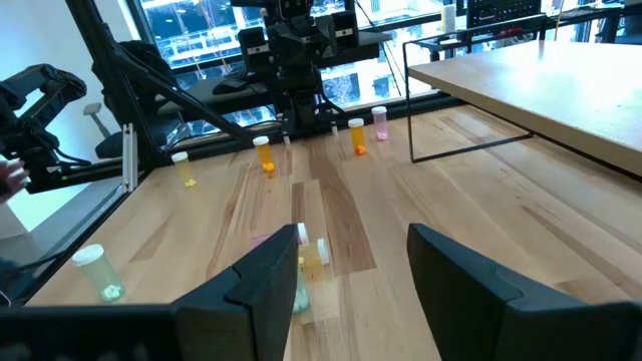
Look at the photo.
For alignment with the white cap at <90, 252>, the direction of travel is left.
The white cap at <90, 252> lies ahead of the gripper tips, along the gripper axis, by 18.8 centimetres.
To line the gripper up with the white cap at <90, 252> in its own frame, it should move 25.5 centimetres left and 13.0 centimetres down.
